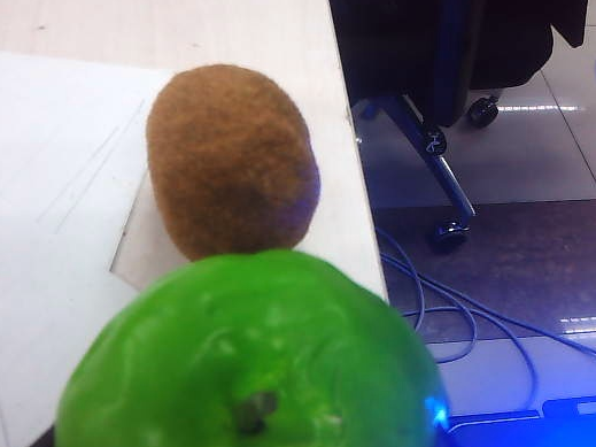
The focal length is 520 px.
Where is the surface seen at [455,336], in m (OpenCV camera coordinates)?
(0.291, 0.208, 0.965)

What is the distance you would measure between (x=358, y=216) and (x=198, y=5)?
137mm

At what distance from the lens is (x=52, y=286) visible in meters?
0.169

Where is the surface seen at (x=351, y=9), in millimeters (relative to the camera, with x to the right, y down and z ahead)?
(71, -281, 689)

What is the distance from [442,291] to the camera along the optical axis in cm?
100.9

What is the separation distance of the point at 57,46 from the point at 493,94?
3.896 ft

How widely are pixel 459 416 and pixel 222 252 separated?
2.811ft

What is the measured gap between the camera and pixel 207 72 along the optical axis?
156 millimetres

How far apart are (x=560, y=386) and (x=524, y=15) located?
627 mm

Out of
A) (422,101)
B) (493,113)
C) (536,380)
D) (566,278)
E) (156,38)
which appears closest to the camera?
(156,38)

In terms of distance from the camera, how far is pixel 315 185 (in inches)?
5.91

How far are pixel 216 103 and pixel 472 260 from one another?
988mm

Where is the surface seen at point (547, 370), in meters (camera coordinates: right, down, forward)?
(0.447, 0.264, 0.939)

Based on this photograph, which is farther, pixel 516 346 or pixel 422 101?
pixel 516 346

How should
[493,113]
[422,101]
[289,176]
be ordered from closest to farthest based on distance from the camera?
[289,176] < [422,101] < [493,113]

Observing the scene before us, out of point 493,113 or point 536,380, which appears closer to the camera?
point 536,380

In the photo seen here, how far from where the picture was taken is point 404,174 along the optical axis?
116.2 centimetres

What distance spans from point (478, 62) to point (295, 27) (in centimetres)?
57.1

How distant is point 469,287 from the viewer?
101.9 centimetres

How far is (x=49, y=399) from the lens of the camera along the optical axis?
0.151 m

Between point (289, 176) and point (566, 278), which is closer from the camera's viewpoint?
point (289, 176)

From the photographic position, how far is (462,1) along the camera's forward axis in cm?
59.5

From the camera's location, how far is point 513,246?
107.7 centimetres
